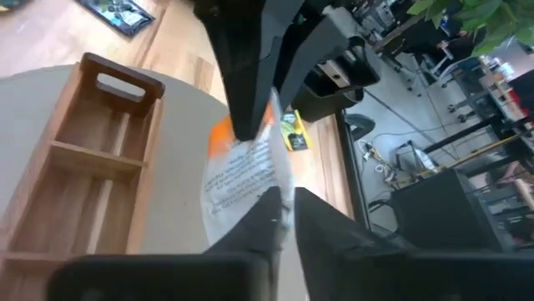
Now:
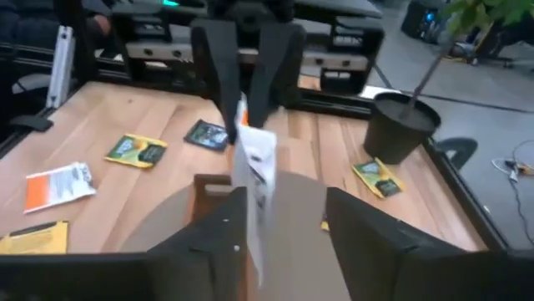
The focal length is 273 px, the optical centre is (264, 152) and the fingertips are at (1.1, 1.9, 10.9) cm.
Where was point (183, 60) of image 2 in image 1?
out of view
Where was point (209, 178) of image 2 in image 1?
[108, 66]
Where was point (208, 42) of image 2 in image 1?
out of view
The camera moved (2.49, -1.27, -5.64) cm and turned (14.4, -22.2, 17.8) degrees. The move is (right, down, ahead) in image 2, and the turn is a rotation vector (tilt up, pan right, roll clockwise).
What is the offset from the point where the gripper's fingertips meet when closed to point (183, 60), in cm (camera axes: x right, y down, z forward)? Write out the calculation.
Same point in image 1: out of view, so can't triangulate
Estimated depth: about 19.9 cm
Right of the camera = (x - centre x) * depth / focal length = (183 - 264) * 19.9 / 273 = -5.9 cm
Down from the camera = (y - centre y) * depth / focal length = (60 - 152) * 19.9 / 273 = -6.7 cm
Offset = (right, down, depth) - fingertips = (-5.9, -6.7, 19.9) - (1.1, 1.9, 10.9) = (-7.0, -8.6, 9.0) cm
Between the fingers? no
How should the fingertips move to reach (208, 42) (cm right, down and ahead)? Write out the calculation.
Same point in image 1: out of view, so can't triangulate
Estimated depth: about 16.9 cm
Right of the camera = (x - centre x) * depth / focal length = (208 - 264) * 16.9 / 273 = -3.5 cm
Down from the camera = (y - centre y) * depth / focal length = (42 - 152) * 16.9 / 273 = -6.8 cm
Offset = (right, down, depth) - fingertips = (-3.5, -6.8, 16.9) - (1.1, 1.9, 10.9) = (-4.6, -8.7, 6.0) cm
Between the fingers? no
